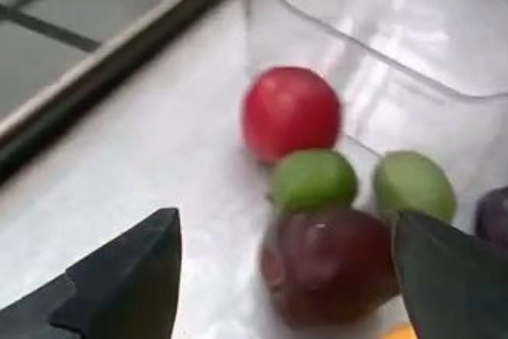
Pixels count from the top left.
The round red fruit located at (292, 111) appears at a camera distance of 32.5 cm.
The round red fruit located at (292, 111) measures 6.4 cm across.
